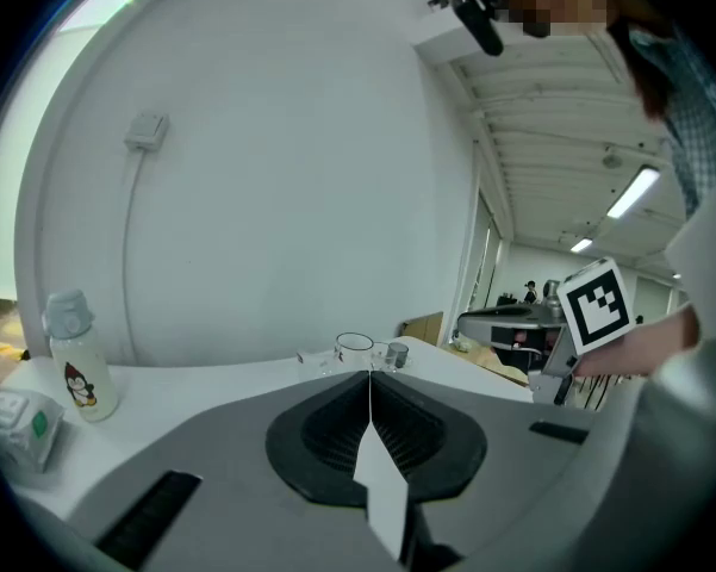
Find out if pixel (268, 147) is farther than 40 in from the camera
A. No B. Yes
A
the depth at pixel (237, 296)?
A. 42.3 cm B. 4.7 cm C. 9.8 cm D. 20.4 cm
A
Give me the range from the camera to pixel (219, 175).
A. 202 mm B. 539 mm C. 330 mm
C
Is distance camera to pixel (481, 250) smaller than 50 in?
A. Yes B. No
B
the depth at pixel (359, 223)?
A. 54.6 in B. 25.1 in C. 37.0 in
B
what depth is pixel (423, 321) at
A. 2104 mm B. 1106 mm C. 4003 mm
B
